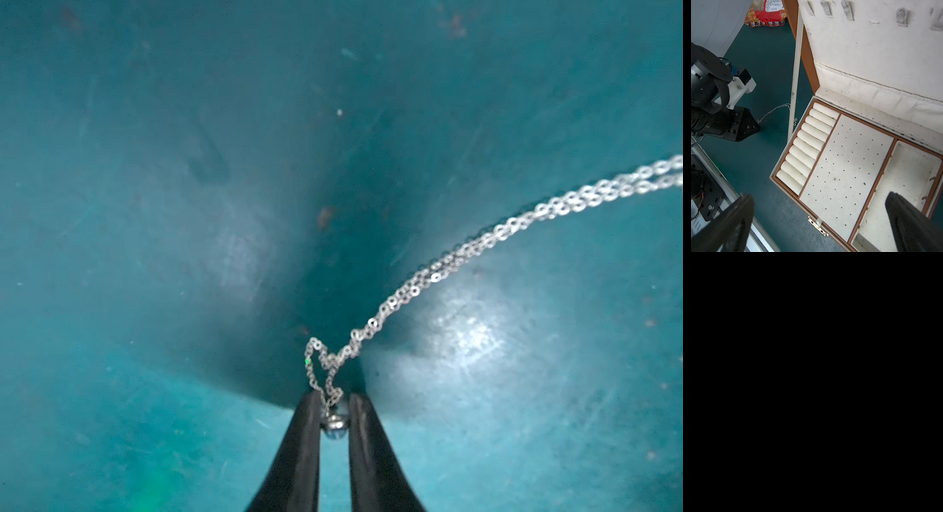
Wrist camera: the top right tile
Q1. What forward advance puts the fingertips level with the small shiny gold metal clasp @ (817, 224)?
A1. about 59 mm

